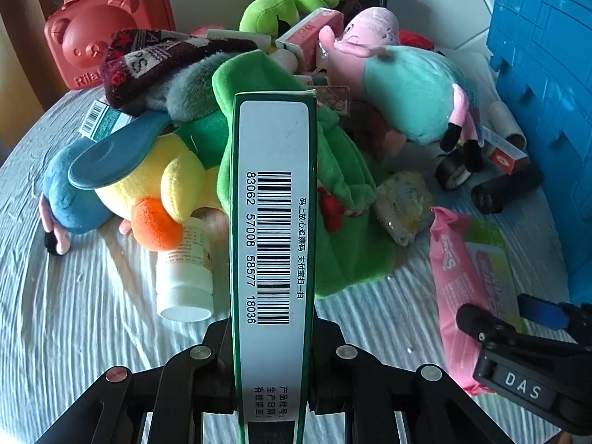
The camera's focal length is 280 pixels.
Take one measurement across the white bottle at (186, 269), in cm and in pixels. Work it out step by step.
Actual size ~ 4.3 cm
Edge pixels: (156, 270), (212, 269)
Size in pixels = sqrt((212 - 156)**2 + (270 - 269)**2) = 56 px
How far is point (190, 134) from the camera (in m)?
0.202
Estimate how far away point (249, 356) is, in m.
0.067
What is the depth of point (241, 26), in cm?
37.6
